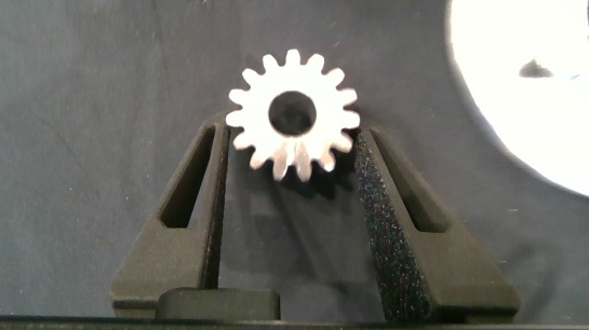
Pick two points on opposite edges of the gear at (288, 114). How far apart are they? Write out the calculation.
Real size ≈ 4.2 cm
Edges: (232, 112), (359, 117)
Size in pixels = sqrt((359 - 232)^2 + (117 - 112)^2) = 127 px
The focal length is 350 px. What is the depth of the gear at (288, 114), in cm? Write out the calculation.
Depth = focal length * real size / size in pixels = 350 * 4.2 / 127 = 11.6 cm
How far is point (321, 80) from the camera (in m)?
0.119
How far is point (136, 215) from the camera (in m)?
0.141
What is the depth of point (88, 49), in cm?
14.3
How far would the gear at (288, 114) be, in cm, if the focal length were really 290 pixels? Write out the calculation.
Depth = focal length * real size / size in pixels = 290 * 4.2 / 127 = 9.6 cm
